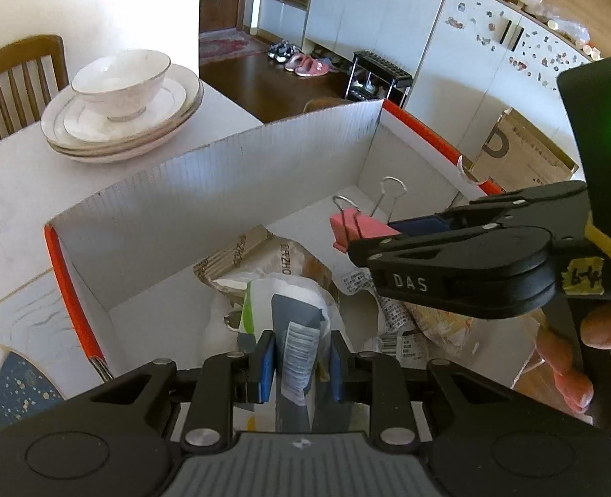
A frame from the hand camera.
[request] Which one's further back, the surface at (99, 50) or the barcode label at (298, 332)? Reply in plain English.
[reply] Between the surface at (99, 50) and the barcode label at (298, 332), the greater distance from the camera belongs to the surface at (99, 50).
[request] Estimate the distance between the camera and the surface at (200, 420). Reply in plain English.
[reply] The photo places the surface at (200, 420) at a depth of 6.4 centimeters.
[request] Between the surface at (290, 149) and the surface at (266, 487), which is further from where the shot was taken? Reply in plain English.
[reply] Out of the surface at (266, 487) and the surface at (290, 149), the one further from the camera is the surface at (290, 149).
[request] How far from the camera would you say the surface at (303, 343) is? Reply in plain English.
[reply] The camera depth at the surface at (303, 343) is 12.3 centimeters.
